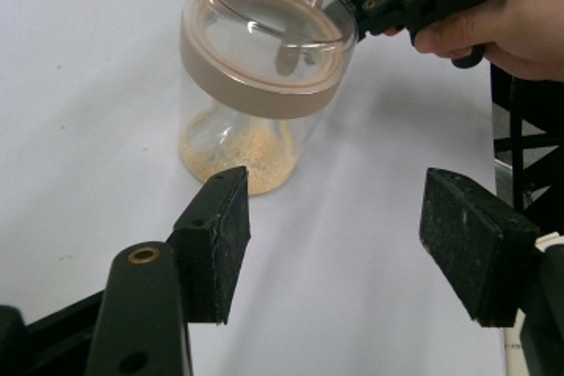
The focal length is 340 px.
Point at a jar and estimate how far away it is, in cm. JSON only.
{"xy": [267, 49], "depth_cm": 14.3}
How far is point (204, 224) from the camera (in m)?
0.073
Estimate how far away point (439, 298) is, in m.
0.224
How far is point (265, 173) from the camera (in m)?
0.204
